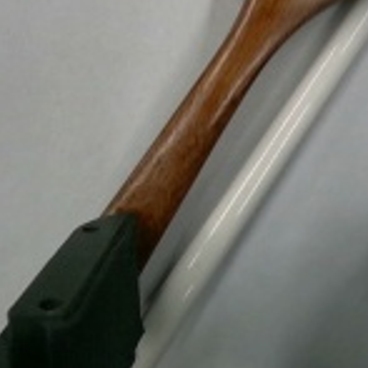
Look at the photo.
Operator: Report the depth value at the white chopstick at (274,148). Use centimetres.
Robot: About 11.2 centimetres
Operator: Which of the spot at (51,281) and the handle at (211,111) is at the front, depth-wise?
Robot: The spot at (51,281)
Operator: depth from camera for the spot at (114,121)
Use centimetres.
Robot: About 11.8 centimetres
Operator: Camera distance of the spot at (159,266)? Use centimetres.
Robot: About 11.4 centimetres
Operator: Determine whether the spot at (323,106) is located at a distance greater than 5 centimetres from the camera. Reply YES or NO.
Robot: YES
